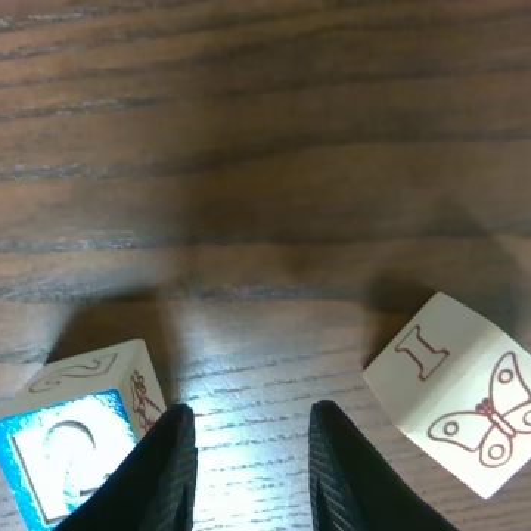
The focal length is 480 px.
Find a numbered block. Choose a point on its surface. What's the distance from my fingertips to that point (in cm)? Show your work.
Where the fingertips would meet: at (245, 439), depth ≈ 9.5 cm
Numbered block: at (478, 404), depth ≈ 10.0 cm
Forward = object depth − fingertip depth = 10.0 − 9.5 = 0.5 cm
Right of the fingertips ≈ 4.9 cm
Down from the fingertips ≈ -0.5 cm
Total distance = √(forward² + right² + down²) = √(0.5² + 4.9² + (-0.5)²) = 5.0 cm
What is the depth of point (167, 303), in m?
0.125
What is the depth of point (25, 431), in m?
0.100
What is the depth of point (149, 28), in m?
0.113
